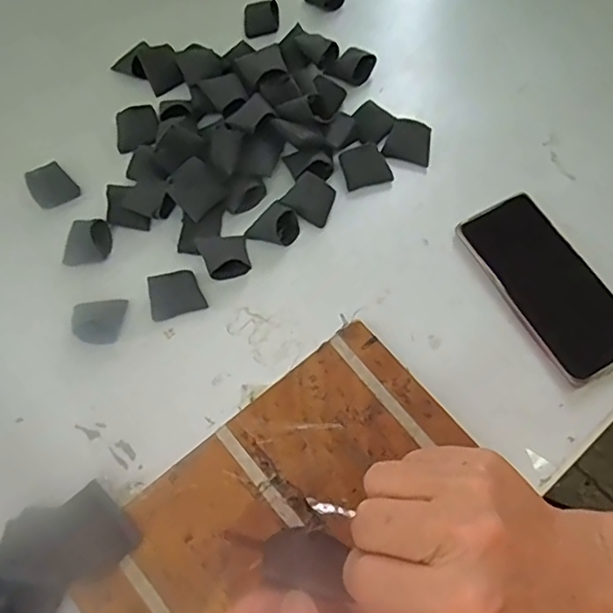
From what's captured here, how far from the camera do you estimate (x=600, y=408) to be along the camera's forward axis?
439mm

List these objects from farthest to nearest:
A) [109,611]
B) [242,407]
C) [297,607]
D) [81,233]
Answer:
1. [81,233]
2. [242,407]
3. [109,611]
4. [297,607]

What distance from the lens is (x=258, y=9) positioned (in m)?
0.582

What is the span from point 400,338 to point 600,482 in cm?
92.3

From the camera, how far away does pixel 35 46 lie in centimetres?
79.4

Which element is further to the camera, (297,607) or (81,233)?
(81,233)

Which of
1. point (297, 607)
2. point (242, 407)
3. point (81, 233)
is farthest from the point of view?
point (81, 233)

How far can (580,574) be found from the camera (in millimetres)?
221

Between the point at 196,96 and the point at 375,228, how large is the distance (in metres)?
0.202

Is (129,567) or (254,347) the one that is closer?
(129,567)

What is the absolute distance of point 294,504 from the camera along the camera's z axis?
39.8cm

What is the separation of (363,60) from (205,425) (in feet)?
1.212

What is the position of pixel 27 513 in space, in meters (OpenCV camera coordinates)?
(-0.192, 0.143, 0.397)

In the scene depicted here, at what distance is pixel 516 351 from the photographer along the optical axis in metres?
0.458

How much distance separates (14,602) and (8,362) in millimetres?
173

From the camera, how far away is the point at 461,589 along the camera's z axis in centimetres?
19.2

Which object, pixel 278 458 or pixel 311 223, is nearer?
pixel 278 458

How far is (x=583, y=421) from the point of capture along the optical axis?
43.5cm

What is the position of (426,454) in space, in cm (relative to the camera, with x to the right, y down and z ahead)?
(5.0, 6.2, 24.2)

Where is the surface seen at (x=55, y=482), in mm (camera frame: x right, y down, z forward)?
(-178, 125, 408)

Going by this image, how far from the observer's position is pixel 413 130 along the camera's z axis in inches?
20.51

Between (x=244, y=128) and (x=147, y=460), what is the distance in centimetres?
27.9

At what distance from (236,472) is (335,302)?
0.154m
